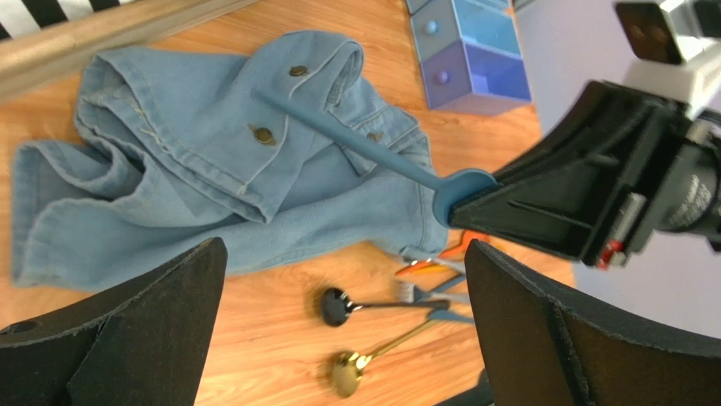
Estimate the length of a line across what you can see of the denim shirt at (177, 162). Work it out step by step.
Physical size ~ 41.3 cm
Opposite edges: (12, 179), (425, 137)
Apparent size = sqrt((425 - 12)**2 + (179 - 137)**2) = 415 px
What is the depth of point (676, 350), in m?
0.055
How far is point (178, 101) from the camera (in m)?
0.366
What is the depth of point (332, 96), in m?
0.445
